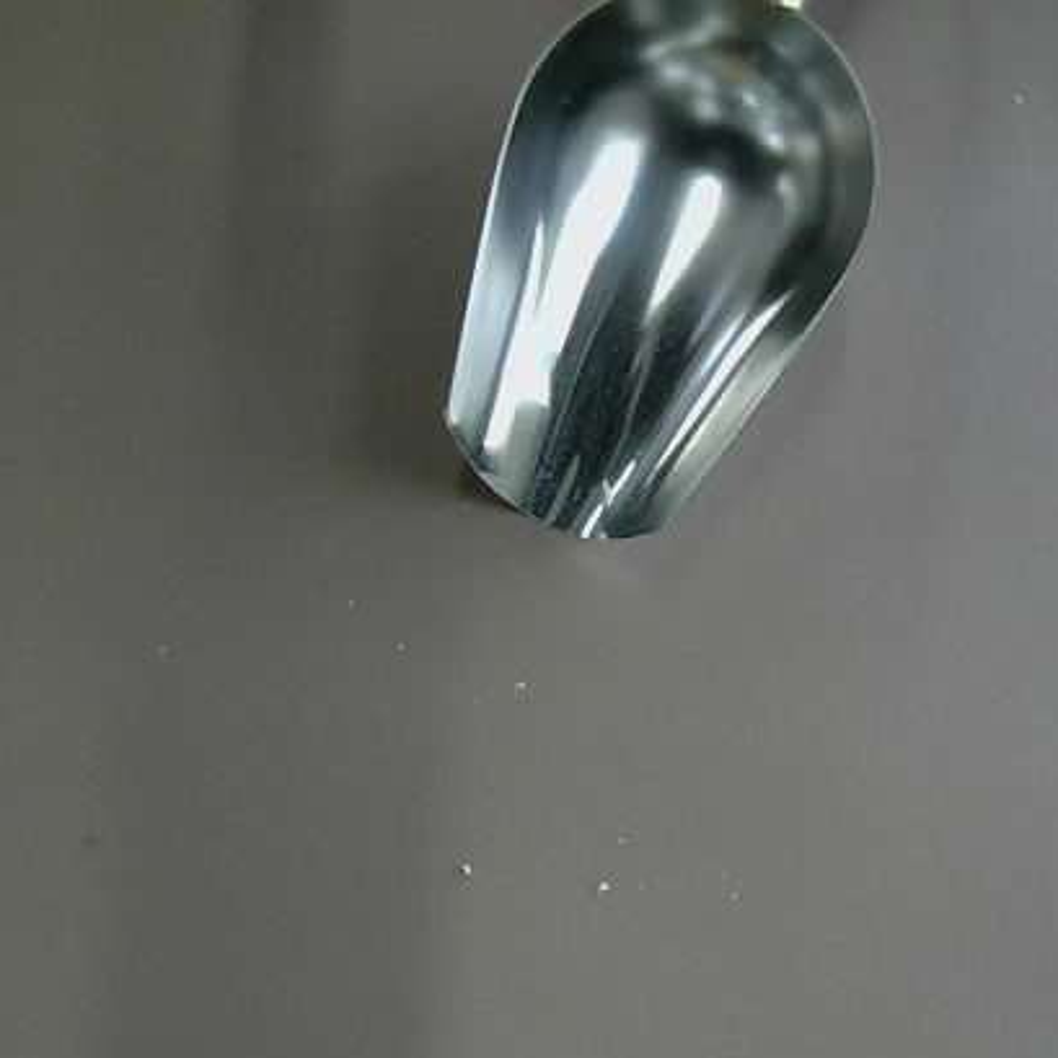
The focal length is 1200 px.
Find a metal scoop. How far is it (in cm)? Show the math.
Pixel: (681, 200)
Endpoints: (488, 218), (824, 305)
Span in the image = √((824 − 488)² + (305 − 218)²) = 347 px
Actual span ≈ 9.3 cm
Depth = focal length × actual span ÷ span in the image = 1200 × 9.3 ÷ 347 = 32.2 cm
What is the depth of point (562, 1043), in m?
0.346
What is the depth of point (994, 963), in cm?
35.4
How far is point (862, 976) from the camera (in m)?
0.351
